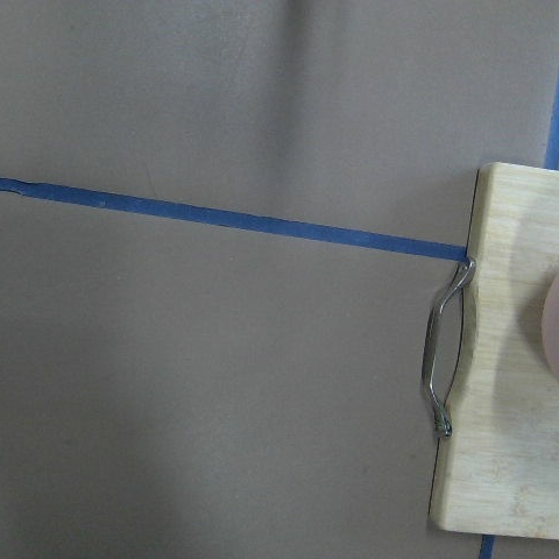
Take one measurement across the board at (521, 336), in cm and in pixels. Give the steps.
Real size ~ 23.6 cm
Endpoints: (505, 533), (536, 169)
Size in pixels = sqrt((536 - 505)**2 + (533 - 169)**2) = 365 px
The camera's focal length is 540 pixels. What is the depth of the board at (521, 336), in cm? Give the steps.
Distance = focal length * real size / size in pixels = 540 * 23.6 / 365 = 34.9 cm
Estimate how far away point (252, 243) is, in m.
0.344
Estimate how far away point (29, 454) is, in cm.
33.9
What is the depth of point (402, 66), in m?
0.346
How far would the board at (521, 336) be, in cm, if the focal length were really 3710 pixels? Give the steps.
Distance = focal length * real size / size in pixels = 3710 * 23.6 / 365 = 239.9 cm
